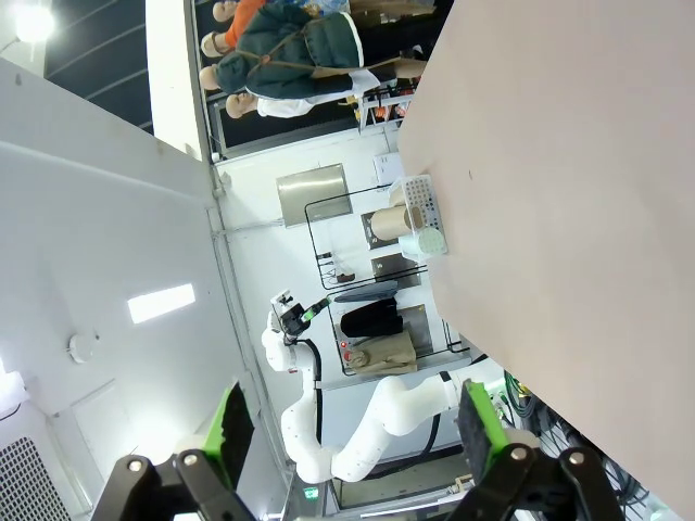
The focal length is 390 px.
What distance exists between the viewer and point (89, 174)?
6.916 ft

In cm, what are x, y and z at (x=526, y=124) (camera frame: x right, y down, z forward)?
(19.8, -16.9, 39.8)

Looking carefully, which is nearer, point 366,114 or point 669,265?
point 669,265

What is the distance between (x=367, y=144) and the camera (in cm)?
418.8

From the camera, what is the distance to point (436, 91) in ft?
2.229

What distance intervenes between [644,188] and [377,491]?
16.830 ft

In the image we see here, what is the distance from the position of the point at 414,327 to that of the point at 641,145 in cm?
413.2

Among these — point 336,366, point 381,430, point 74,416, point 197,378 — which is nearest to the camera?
point 381,430

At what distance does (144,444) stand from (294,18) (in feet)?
8.708

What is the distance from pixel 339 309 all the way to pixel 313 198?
4.104 ft

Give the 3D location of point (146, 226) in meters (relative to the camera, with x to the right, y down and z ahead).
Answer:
(-1.616, -0.360, 2.769)

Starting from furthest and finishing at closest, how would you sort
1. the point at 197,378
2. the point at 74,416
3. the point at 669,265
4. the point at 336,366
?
the point at 336,366
the point at 197,378
the point at 74,416
the point at 669,265

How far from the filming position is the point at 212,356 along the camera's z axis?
135.15 inches

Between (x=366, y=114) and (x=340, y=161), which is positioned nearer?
(x=366, y=114)

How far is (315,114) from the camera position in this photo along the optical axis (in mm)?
4175

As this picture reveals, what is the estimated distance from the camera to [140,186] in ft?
9.097

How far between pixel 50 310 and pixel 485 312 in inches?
79.33

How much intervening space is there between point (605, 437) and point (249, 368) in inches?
168.28

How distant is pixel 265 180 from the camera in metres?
4.256

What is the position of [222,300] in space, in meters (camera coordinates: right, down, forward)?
(-1.382, 0.292, 3.991)

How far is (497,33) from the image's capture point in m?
0.381

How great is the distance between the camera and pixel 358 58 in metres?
1.783

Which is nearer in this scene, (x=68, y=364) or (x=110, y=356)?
(x=68, y=364)
